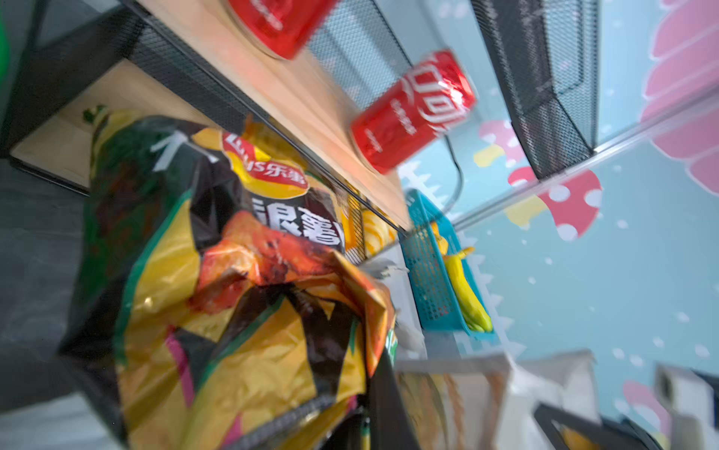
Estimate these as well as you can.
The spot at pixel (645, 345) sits 0.519 metres from the camera.
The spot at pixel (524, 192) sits 0.748 metres from the camera.
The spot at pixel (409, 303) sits 0.557 metres from the camera.
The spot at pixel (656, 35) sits 0.469 metres from the camera.
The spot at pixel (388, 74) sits 0.438 metres from the camera.
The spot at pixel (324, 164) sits 0.210 metres from the camera.
